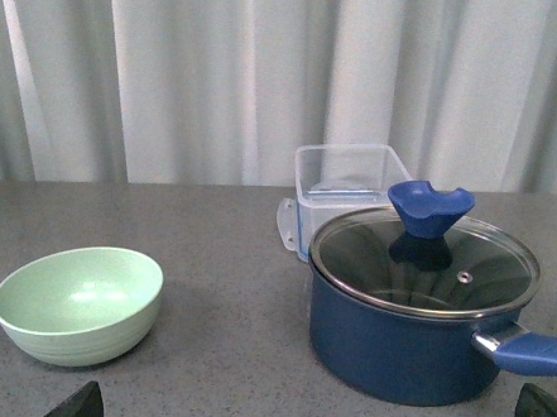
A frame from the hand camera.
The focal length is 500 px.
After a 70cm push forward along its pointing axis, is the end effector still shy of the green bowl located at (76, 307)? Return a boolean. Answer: False
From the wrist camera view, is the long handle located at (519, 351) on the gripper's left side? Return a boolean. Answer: False
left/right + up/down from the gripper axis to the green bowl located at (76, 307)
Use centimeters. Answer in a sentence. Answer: To line the gripper up with the green bowl located at (76, 307) in its own frame, it should move 18cm to the left and 18cm down.
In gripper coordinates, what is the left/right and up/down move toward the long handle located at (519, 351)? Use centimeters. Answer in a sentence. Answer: The sideways and vertical offset from the gripper's axis to the long handle located at (519, 351) is 15cm to the right and 12cm down.
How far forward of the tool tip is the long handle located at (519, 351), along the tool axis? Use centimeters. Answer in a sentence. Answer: The along-axis distance from the fingertips to the long handle located at (519, 351) works out to 16cm.
